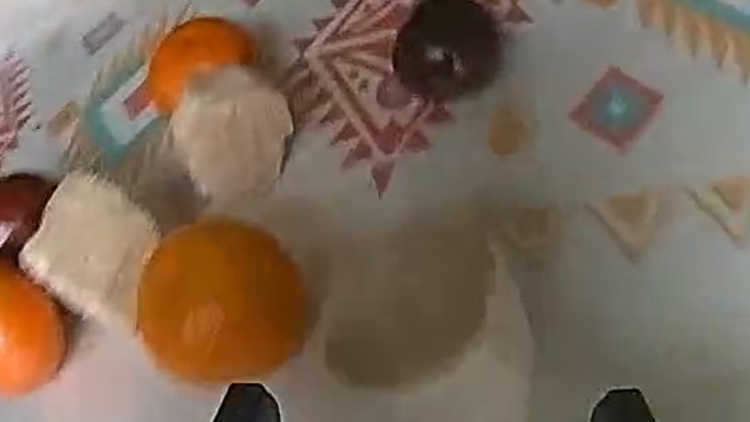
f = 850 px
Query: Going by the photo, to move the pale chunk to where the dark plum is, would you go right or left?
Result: right
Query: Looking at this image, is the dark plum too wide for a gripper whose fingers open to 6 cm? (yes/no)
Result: no
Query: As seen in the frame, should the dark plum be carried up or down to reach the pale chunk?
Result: down
